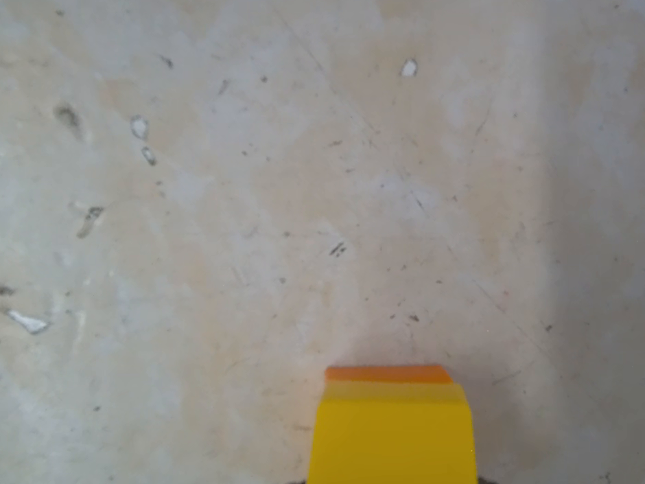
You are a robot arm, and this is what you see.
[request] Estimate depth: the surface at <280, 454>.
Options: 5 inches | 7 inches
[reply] 5 inches
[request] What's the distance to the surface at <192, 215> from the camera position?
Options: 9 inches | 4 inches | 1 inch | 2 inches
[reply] 4 inches
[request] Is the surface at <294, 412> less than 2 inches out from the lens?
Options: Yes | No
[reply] No
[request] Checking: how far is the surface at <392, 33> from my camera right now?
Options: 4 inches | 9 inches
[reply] 4 inches
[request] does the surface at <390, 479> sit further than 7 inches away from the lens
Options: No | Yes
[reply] No
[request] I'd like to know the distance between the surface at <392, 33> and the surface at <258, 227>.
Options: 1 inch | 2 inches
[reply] 2 inches
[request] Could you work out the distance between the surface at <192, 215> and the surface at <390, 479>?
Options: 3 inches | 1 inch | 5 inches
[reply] 3 inches
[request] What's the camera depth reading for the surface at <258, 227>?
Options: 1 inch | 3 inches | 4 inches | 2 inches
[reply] 4 inches
